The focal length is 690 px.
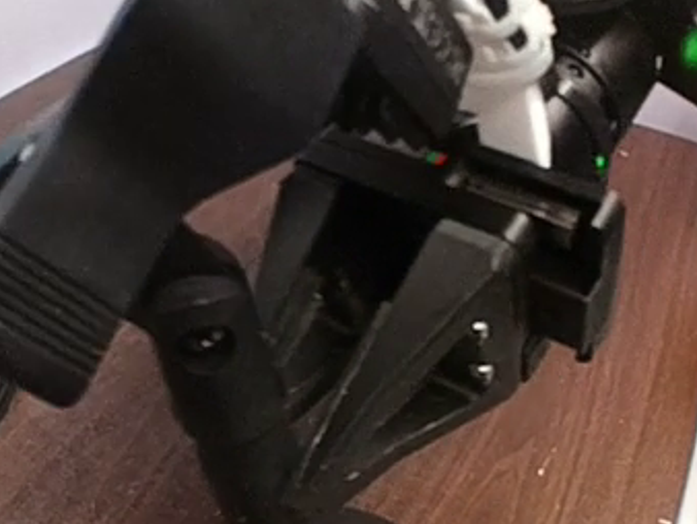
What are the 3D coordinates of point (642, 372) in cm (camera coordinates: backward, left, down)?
(-37.5, -17.0, 6.5)

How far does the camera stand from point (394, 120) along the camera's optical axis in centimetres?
13.8

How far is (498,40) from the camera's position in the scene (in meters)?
0.133

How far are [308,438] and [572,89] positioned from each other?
0.406ft

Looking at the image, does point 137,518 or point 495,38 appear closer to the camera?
point 495,38

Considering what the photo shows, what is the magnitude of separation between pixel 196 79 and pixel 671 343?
382 millimetres

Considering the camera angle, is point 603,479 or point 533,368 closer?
point 533,368

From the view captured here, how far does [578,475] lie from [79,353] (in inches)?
11.51

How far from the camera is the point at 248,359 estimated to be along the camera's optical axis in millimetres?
124

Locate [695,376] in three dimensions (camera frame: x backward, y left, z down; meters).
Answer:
(-0.371, -0.205, 0.068)

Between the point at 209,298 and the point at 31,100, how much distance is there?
65.7cm

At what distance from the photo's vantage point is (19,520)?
304mm

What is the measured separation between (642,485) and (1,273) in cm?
32.2

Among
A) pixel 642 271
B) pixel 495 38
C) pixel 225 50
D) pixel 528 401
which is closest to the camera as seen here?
pixel 225 50

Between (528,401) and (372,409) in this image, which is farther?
(528,401)

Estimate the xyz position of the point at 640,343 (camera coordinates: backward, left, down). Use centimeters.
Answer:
(-39.5, -17.7, 5.0)

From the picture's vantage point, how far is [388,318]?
156 mm

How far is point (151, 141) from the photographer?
0.089 meters

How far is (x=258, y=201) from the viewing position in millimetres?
509

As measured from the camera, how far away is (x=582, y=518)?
0.303 meters

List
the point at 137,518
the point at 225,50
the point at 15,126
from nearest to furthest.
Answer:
the point at 225,50 → the point at 137,518 → the point at 15,126

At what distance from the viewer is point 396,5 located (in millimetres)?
111

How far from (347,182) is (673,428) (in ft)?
0.879
